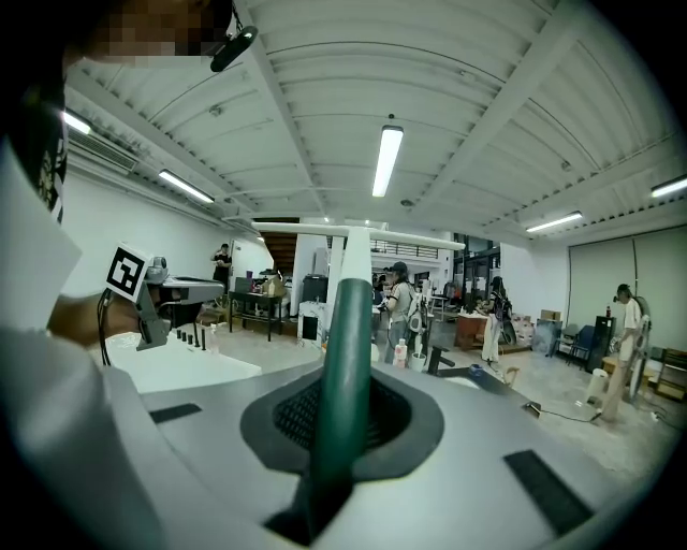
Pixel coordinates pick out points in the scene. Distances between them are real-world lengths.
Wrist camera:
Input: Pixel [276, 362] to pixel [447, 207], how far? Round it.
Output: 415 cm
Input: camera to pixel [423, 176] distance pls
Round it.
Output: 205 cm
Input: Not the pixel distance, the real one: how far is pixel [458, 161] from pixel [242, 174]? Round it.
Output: 324 cm
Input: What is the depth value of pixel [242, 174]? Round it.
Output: 224 cm
